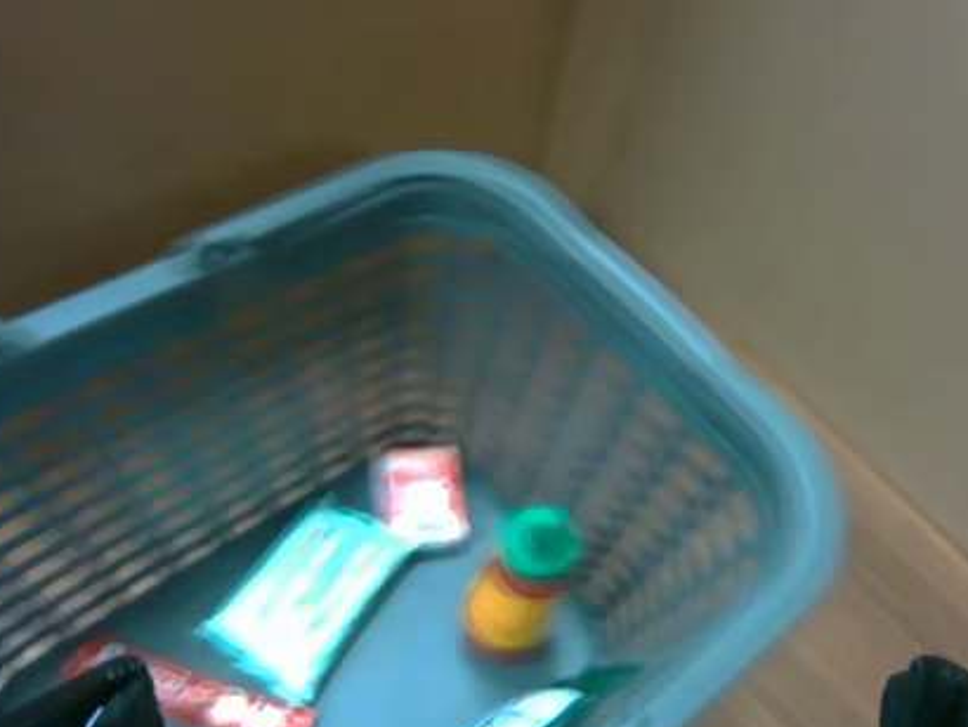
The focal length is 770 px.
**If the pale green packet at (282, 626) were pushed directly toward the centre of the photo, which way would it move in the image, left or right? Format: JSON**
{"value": "right"}

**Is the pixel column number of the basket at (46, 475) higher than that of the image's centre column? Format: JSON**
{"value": "no"}

